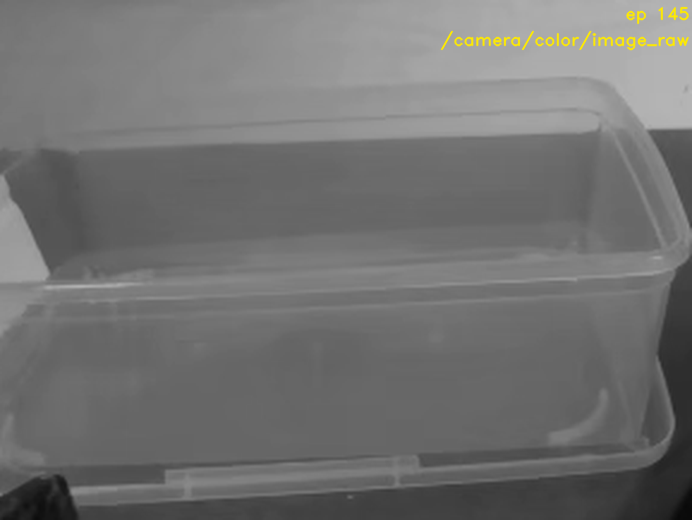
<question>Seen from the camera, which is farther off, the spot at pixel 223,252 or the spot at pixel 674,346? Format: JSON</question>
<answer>{"value": "spot at pixel 223,252"}</answer>
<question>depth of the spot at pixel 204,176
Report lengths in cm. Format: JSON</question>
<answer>{"value_cm": 46.0}</answer>
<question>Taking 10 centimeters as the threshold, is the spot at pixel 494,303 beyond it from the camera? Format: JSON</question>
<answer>{"value": true}</answer>
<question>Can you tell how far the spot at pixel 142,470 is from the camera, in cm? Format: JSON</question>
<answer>{"value_cm": 34.1}</answer>
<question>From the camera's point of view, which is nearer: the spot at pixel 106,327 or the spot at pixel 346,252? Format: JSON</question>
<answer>{"value": "spot at pixel 106,327"}</answer>
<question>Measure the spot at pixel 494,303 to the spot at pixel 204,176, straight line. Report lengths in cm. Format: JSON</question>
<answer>{"value_cm": 24.0}</answer>
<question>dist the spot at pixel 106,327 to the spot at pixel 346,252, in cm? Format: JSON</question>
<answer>{"value_cm": 20.2}</answer>
